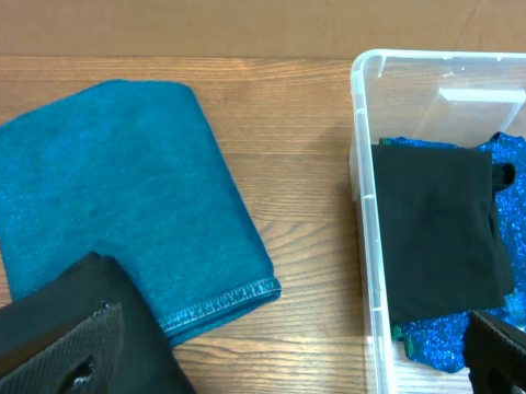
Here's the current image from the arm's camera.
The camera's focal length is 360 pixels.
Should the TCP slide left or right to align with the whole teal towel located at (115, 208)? left
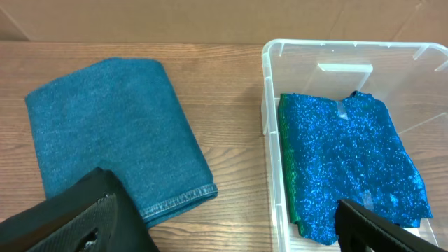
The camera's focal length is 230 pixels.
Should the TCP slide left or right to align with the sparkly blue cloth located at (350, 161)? right
